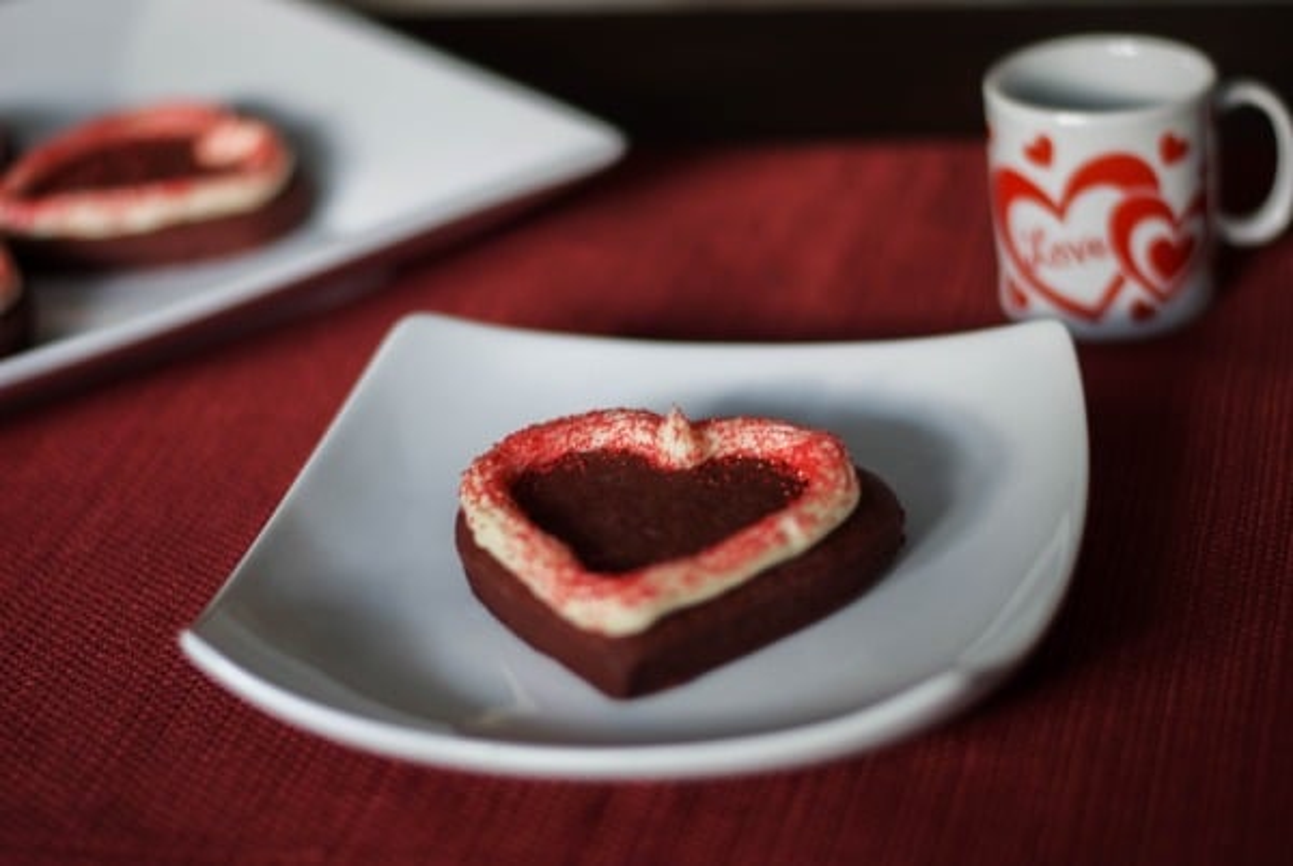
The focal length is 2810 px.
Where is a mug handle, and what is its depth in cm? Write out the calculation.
Position in the image: (1283, 177)
Edge pixels: (1259, 82), (1263, 242)
Size in the image = sqrt((1263 - 1259)^2 + (242 - 82)^2) = 160 px
True size: about 3.7 cm
Depth = focal length * true size / size in the image = 2810 * 3.7 / 160 = 65.0 cm
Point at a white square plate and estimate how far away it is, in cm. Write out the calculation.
Position in the image: (802, 696)
Edge pixels: (182, 638), (1080, 496)
Size in the image = sqrt((1080 - 182)^2 + (638 - 496)^2) = 909 px
True size: about 17.9 cm
Depth = focal length * true size / size in the image = 2810 * 17.9 / 909 = 55.3 cm
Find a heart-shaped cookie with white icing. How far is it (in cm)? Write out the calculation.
Position in the image: (669, 539)
Edge pixels: (462, 548), (901, 526)
Size in the image = sqrt((901 - 462)^2 + (548 - 526)^2) = 440 px
True size: about 8.4 cm
Depth = focal length * true size / size in the image = 2810 * 8.4 / 440 = 53.6 cm
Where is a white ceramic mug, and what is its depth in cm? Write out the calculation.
Position in the image: (1117, 182)
Edge pixels: (1110, 337), (1123, 35)
Size in the image = sqrt((1123 - 1110)^2 + (337 - 35)^2) = 302 px
True size: about 6.8 cm
Depth = focal length * true size / size in the image = 2810 * 6.8 / 302 = 63.3 cm
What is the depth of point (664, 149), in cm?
76.8
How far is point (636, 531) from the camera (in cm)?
53.6
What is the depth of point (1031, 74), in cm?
65.7
